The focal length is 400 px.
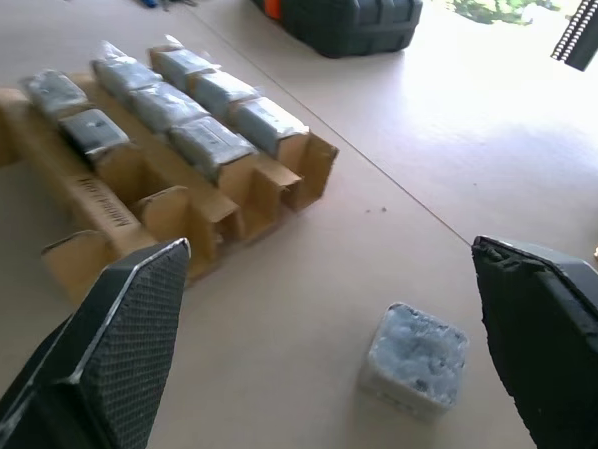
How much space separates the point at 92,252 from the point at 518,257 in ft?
0.517

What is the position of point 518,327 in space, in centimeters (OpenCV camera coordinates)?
(4.3, 2.0, 7.7)

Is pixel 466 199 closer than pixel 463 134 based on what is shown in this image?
Yes

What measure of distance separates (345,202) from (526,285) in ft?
0.617

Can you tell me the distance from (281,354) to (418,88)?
0.333m

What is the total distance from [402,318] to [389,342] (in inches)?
0.59

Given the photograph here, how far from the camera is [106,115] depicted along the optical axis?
217mm

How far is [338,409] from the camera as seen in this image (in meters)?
0.166

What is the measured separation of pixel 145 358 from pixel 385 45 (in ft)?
1.458

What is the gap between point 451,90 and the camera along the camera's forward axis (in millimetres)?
417

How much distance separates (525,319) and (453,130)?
1.022 feet

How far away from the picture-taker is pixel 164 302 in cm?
8.3

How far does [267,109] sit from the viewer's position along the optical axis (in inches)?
9.34

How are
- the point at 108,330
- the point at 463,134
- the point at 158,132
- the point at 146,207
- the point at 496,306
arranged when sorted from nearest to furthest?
the point at 108,330 < the point at 496,306 < the point at 146,207 < the point at 158,132 < the point at 463,134

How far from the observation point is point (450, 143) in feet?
1.099

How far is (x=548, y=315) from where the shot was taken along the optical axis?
0.068 meters

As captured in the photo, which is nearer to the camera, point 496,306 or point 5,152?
point 496,306

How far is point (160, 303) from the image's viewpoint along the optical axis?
8.1 cm

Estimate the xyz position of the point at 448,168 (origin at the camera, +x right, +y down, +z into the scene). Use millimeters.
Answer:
(116, -43, 305)

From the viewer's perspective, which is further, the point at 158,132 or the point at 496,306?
the point at 158,132

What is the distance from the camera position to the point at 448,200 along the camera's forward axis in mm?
275

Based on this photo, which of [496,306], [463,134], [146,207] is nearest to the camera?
[496,306]

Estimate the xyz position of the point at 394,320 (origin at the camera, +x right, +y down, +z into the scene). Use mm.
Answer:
(43, 44, 179)
